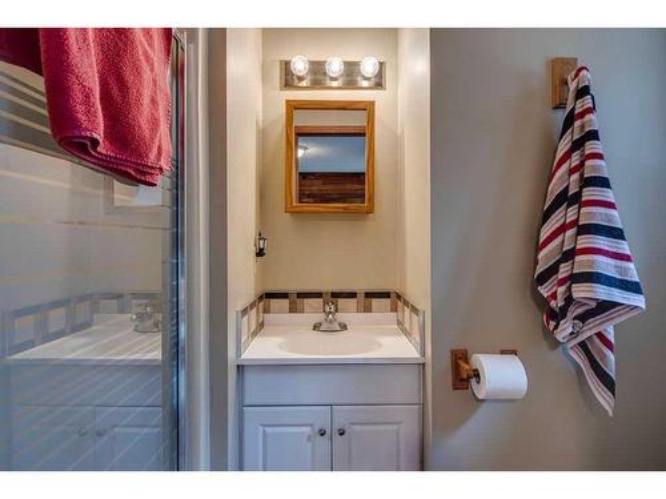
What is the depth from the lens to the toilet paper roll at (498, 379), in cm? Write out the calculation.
Opposite edges: (470, 380), (528, 379)
True size across the line of sight ≈ 17.1 cm
Size in the image = √((528 - 470)² + (380 - 379)²) = 58 px
Focal length ≈ 360 px
Depth = focal length × true size / size in the image = 360 × 17.1 / 58 = 106.1 cm
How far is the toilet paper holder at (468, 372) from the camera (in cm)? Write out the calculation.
Opposite edges: (450, 356), (517, 356)
True size across the line of sight ≈ 21.4 cm
Size in the image = 517 - 450 = 67 px
Depth = focal length × true size / size in the image = 360 × 21.4 / 67 = 115.0 cm
